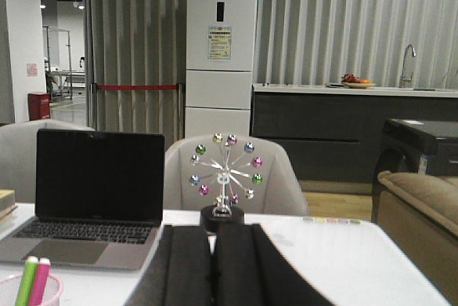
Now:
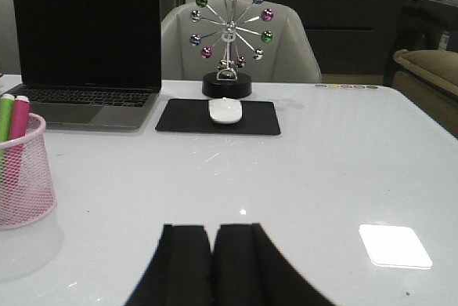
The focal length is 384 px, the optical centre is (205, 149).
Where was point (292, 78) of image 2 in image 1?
[282, 208]
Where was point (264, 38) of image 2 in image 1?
[254, 180]
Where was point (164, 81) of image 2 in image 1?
[164, 212]
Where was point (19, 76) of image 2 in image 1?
[32, 206]
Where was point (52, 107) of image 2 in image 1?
[62, 245]
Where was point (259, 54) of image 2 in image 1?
[251, 194]
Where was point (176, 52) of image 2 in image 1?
[176, 180]
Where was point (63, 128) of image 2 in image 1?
[70, 268]
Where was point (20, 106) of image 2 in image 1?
[42, 270]
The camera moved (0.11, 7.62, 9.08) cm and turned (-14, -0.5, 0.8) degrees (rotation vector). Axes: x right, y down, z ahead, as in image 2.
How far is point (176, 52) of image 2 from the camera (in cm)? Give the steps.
In image 1: (176, 180)
Lens distortion: small
Without the rotation = (176, 180) rotated by (14, 0.5, -0.8) degrees = (179, 86)
Shift in y = 86 - 52 = 34 px
Pixels from centre = 86 - 149 = -63 px
Depth = (focal length × move down - pixels from centre × move ahead) / shift = (384 × 7.62 - (-63) × 9.08) / 34 = (2926.08 - (-572.04)) / 34 = 3498.12 / 34 = 102.9 cm
